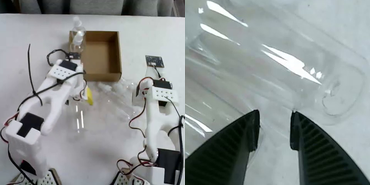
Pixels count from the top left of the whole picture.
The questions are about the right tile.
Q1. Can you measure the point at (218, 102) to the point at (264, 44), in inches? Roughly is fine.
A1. 2 inches.

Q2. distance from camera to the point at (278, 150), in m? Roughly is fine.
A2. 0.17 metres.

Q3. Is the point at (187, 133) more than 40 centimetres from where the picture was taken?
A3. No.

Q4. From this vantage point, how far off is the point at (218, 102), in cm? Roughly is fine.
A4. 17 centimetres.

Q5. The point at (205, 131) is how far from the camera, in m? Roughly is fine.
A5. 0.17 metres.

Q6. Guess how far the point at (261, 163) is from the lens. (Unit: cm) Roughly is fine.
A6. 18 centimetres.

